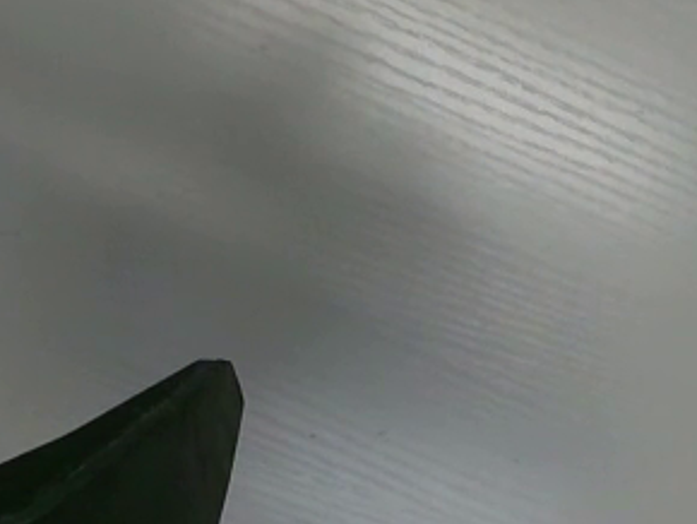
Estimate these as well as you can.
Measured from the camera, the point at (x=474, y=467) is 28.3 cm away.
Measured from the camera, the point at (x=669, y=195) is 26.8 cm away.
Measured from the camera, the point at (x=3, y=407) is 27.4 cm away.
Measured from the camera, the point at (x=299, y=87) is 25.8 cm away.
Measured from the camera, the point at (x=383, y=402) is 27.8 cm away.
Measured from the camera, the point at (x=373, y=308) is 27.2 cm away.
